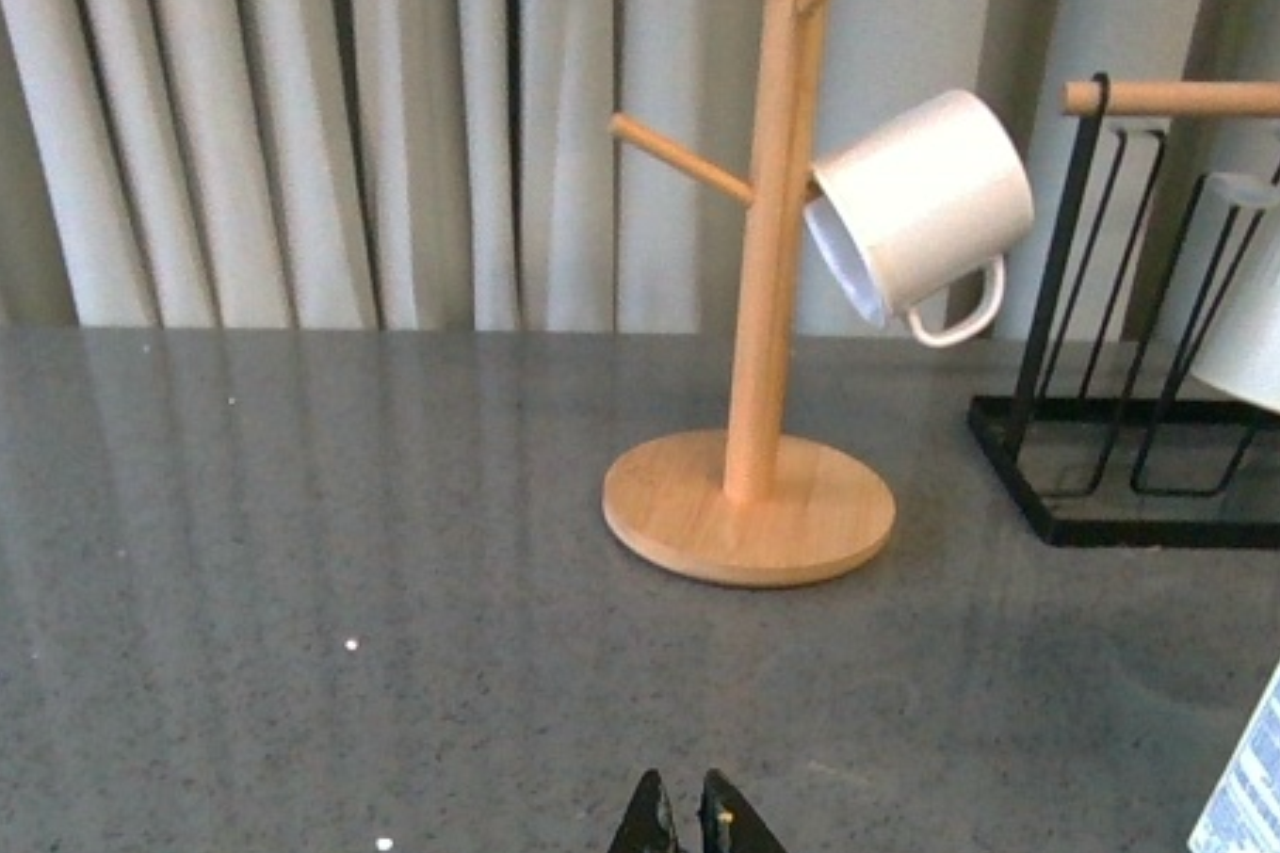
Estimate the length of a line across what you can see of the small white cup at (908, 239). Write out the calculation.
True size ≈ 8.3 cm
Endpoints: (838, 281), (1023, 173)
Size in pixels = sqrt((1023 - 838)^2 + (281 - 173)^2) = 214 px
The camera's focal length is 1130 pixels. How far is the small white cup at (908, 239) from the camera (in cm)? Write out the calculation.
Distance from the camera = focal length * true size / size in pixels = 1130 * 8.3 / 214 = 43.8 cm
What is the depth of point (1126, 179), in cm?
58.7
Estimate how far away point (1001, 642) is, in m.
0.424
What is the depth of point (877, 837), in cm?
33.6
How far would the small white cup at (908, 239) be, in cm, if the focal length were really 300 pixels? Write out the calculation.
Distance from the camera = focal length * true size / size in pixels = 300 * 8.3 / 214 = 11.6 cm
